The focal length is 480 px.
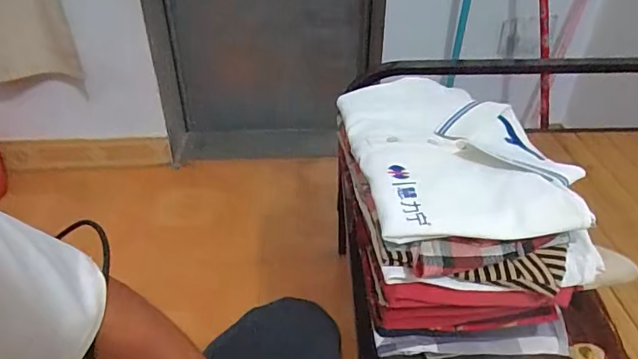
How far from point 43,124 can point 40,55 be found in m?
0.248

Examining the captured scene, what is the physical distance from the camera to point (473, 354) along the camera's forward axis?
533 mm

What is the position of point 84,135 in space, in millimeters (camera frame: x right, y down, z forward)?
(-746, -141, 1528)

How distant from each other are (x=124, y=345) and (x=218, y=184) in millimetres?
1136

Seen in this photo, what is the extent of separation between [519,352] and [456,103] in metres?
0.312

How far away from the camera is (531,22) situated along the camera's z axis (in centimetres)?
146.7

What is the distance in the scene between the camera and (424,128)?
602 millimetres

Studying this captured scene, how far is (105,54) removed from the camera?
1.487m

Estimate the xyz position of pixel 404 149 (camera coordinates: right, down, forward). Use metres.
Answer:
(0.096, -0.034, 0.542)

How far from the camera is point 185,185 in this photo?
1.527 m

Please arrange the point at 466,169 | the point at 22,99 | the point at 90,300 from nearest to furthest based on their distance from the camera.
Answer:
the point at 90,300 → the point at 466,169 → the point at 22,99

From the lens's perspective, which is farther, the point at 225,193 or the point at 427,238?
the point at 225,193

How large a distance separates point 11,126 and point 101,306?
1.417 meters

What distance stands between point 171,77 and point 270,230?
29.89 inches

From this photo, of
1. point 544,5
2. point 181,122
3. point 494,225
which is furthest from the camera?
point 181,122

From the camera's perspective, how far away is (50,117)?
1.493m

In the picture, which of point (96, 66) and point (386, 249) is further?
point (96, 66)

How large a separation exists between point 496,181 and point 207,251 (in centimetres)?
110.4

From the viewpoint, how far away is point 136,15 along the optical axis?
1.386 meters

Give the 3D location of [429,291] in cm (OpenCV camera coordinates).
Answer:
(11.4, 11.5, 49.4)

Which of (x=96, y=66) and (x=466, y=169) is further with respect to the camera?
(x=96, y=66)

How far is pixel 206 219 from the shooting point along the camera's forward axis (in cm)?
148.2

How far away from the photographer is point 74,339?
0.335m
